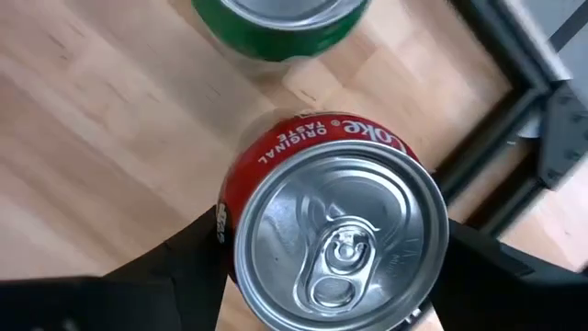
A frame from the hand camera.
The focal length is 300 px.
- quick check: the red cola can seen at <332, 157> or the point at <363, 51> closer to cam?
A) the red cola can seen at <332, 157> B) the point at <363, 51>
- A)
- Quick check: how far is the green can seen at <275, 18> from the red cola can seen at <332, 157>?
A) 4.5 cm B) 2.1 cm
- A)
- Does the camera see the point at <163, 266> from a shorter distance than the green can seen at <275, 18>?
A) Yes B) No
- A)
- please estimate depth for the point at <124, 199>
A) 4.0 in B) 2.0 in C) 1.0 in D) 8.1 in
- D)
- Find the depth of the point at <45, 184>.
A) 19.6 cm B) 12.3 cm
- A)
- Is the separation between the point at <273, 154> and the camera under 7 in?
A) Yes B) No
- A)
